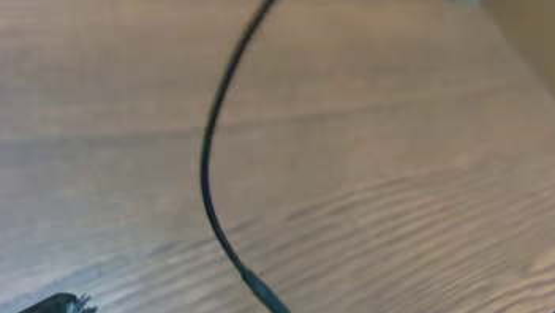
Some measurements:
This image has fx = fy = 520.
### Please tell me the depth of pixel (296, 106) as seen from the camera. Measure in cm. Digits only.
48.2

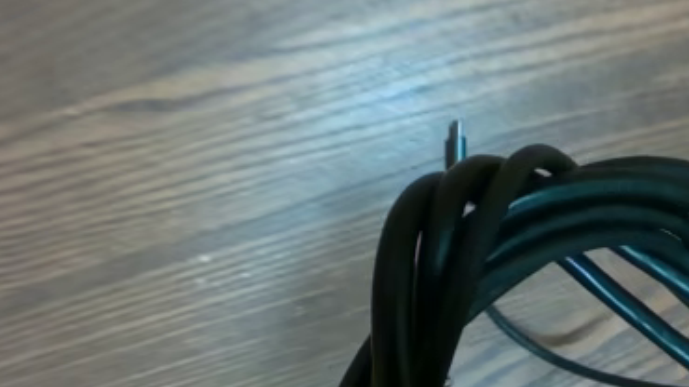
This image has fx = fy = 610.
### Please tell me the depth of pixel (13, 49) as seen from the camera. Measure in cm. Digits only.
28.9

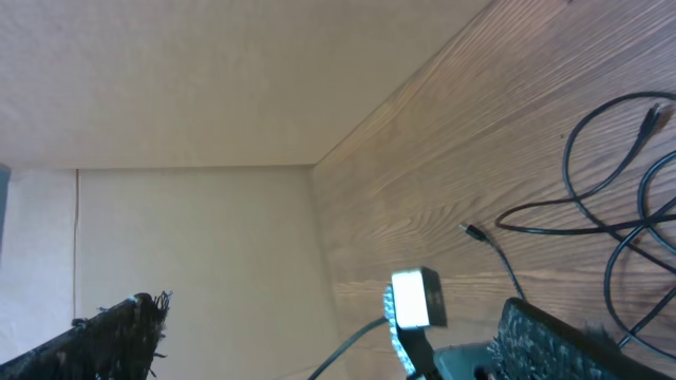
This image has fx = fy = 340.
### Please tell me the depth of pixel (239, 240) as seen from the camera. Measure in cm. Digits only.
103.4

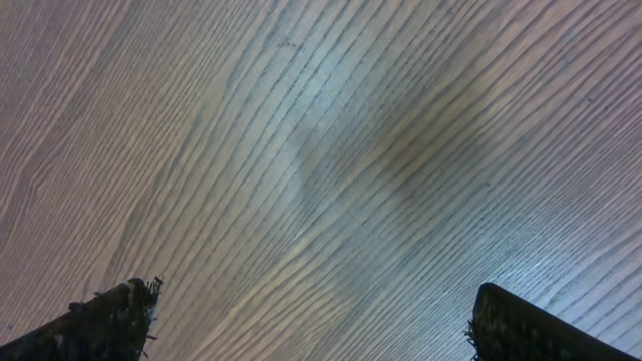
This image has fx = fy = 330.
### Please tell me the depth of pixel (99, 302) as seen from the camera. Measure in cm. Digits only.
7.5

